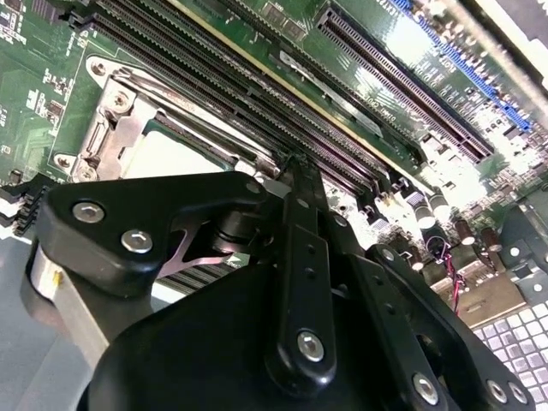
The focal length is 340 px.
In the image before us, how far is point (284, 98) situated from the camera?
5.36 inches

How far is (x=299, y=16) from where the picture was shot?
11.9 centimetres

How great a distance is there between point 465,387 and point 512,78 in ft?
0.232

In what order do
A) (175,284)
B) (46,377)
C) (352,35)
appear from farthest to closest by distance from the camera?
(175,284) → (46,377) → (352,35)

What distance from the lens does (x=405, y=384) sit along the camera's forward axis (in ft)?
0.210

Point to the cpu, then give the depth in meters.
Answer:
[167,153], 0.151 meters

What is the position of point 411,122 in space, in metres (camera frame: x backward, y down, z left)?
(-0.142, -0.034, -0.058)

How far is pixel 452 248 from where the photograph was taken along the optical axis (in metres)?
0.190

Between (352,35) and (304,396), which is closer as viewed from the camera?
(304,396)

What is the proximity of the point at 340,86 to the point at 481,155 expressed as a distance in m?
0.067

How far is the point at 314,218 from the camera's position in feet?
0.389

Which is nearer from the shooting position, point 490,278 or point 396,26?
point 396,26

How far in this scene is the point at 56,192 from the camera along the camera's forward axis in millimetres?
75

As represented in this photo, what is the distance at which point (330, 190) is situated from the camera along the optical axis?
0.171 meters

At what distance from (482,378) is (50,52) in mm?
179

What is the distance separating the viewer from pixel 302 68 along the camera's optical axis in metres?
0.115

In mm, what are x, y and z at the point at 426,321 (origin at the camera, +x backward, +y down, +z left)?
(-99, 35, -45)

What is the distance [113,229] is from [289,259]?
4.2 centimetres
